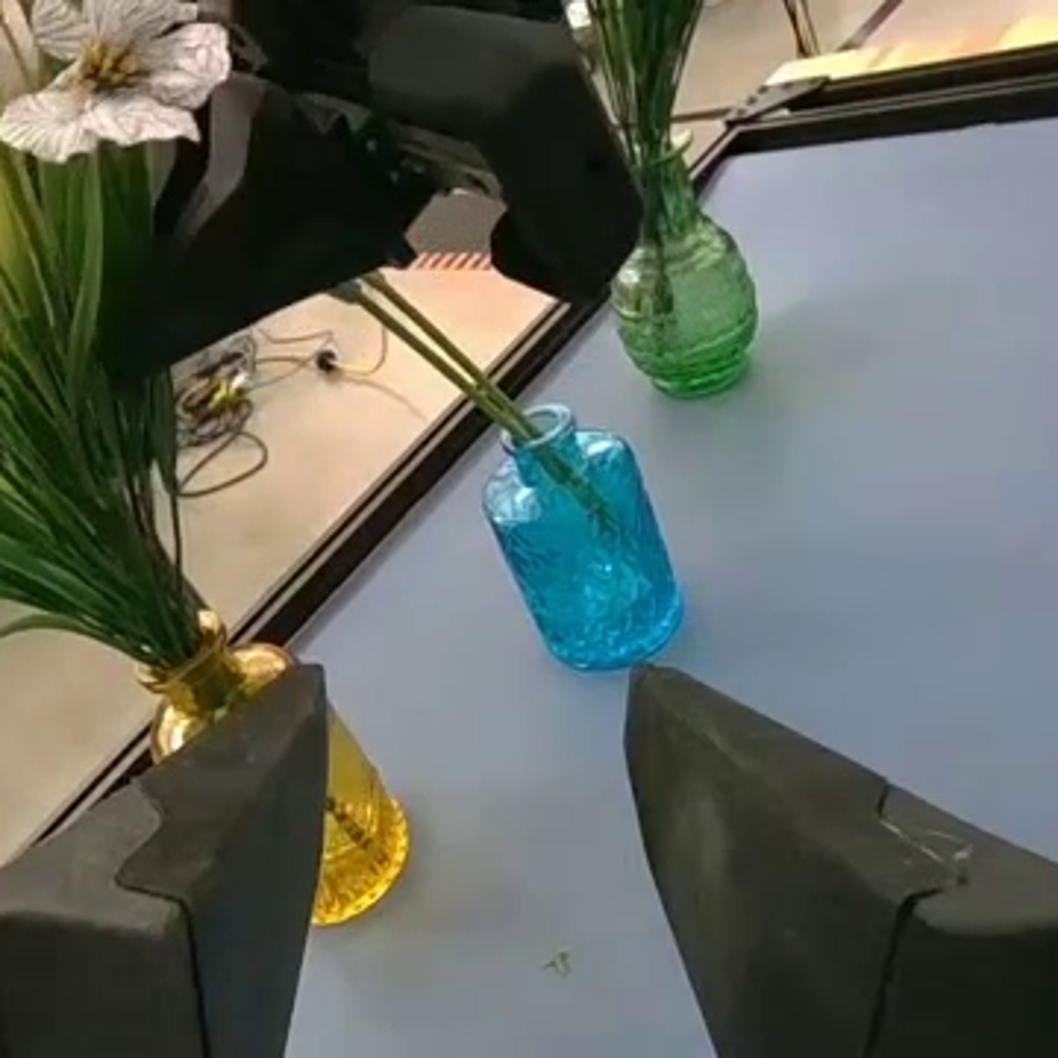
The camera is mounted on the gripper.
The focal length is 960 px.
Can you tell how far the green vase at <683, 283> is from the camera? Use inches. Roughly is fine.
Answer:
19 inches
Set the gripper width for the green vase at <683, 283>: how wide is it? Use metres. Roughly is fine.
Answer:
0.07 metres
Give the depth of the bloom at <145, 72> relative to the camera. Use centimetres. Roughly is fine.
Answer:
19 centimetres
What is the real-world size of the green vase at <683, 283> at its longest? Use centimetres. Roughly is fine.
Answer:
11 centimetres
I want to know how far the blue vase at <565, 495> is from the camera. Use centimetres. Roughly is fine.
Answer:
37 centimetres
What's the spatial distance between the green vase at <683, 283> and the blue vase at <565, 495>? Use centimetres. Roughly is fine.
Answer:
19 centimetres
